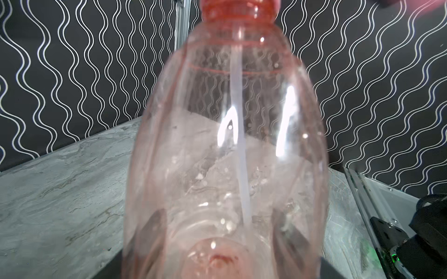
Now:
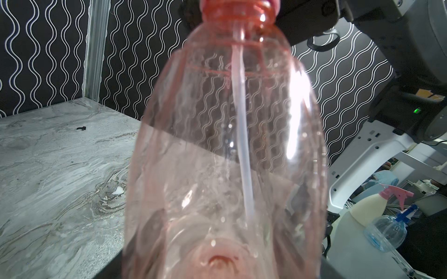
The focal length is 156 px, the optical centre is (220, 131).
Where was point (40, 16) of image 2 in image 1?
[125, 45]
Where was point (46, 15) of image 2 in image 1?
[129, 43]
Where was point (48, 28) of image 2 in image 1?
[131, 53]
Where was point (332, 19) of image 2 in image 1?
moved
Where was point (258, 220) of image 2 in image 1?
moved
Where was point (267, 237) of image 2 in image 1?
moved
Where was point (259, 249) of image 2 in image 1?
on the gripper
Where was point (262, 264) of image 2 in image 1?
on the gripper
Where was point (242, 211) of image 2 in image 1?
moved
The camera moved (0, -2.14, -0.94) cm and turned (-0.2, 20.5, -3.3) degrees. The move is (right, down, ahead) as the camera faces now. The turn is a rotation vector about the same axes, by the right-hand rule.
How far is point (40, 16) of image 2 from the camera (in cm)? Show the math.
Match in image 1: (125, 45)
Lens distortion: small, but non-square pixels can throw off triangulation
Depth ≈ 35.9 cm
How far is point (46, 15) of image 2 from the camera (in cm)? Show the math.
Match in image 1: (129, 43)
Lens distortion: small, but non-square pixels can throw off triangulation
Depth ≈ 37.0 cm
